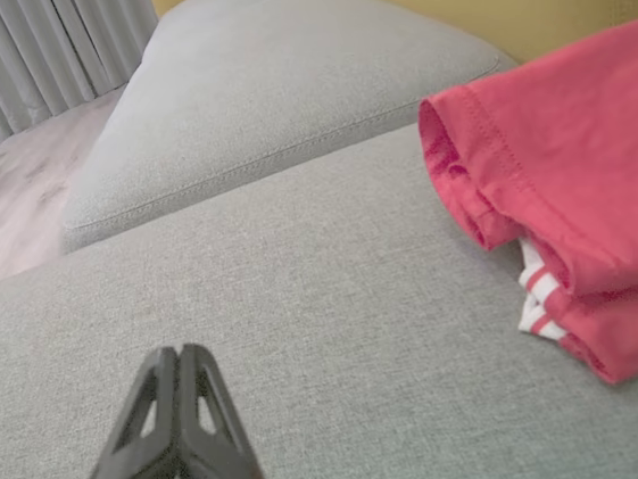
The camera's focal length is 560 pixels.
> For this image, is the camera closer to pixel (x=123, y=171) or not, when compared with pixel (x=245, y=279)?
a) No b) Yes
a
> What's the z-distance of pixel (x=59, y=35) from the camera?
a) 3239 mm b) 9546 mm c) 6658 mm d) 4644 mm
a
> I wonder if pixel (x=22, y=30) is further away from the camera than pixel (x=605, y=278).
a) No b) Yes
b
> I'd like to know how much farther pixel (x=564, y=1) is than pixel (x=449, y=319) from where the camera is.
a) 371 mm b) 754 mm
a
